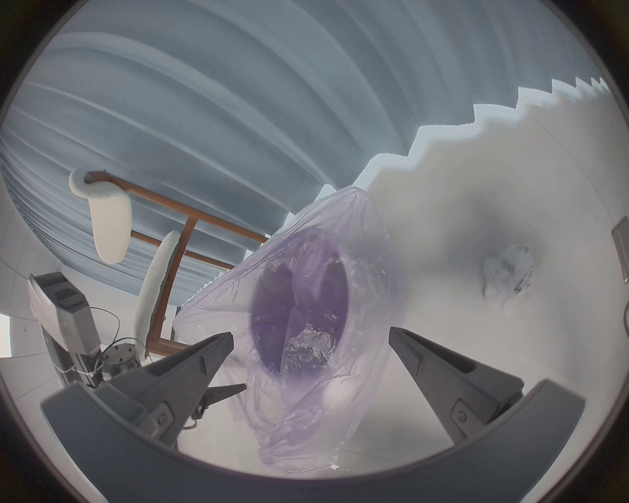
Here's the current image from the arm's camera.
The camera sees the surface at (168,158) at a depth of 41 centimetres.
Of the surface at (300,96) and the surface at (217,221), the one farther from the camera is the surface at (217,221).
The depth of the surface at (164,217) exceeds that of the surface at (301,104) by 29 centimetres.
Looking at the surface at (288,183) and the surface at (375,391), what sits nearer the lens is the surface at (375,391).
Taking depth into account, the surface at (164,217) and the surface at (217,221) are 41 centimetres apart.
